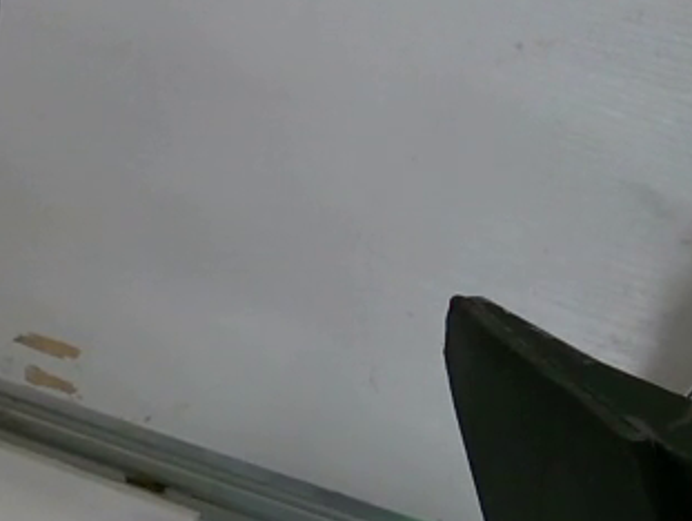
how far away is the surface at (x=274, y=92) from the camera in this shot
A. 206 millimetres B. 882 millimetres C. 543 millimetres D. 335 millimetres
D
how far away is the surface at (x=619, y=339) from the camera in this shot
A. 718 millimetres B. 359 millimetres C. 90 millimetres D. 179 millimetres
B
how far away is the surface at (x=499, y=384) from the camera in this shot
A. 129 millimetres B. 80 millimetres C. 206 millimetres
A
